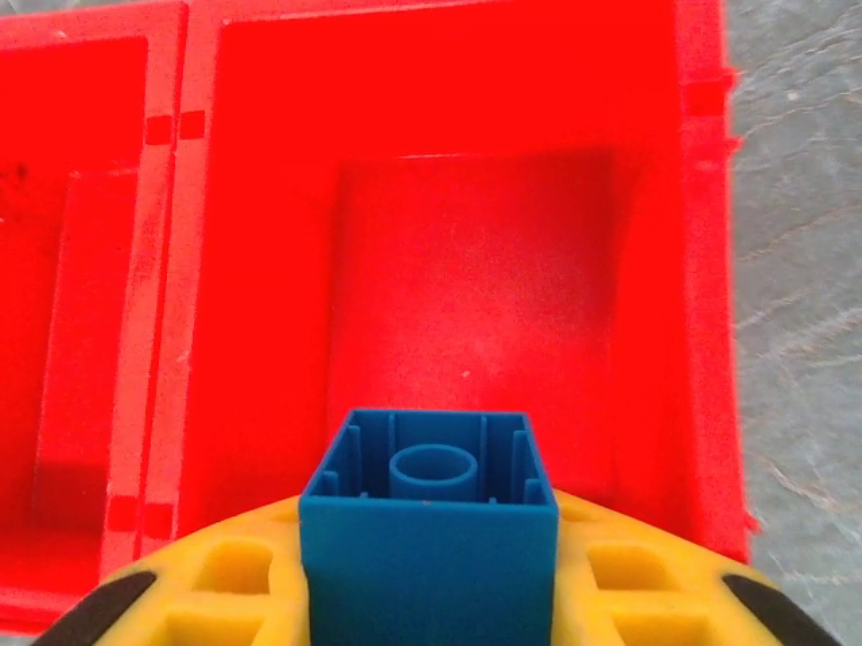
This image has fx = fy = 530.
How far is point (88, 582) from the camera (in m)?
0.062
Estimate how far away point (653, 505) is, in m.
0.125
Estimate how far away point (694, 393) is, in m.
0.099
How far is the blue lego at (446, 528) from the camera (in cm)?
6.9
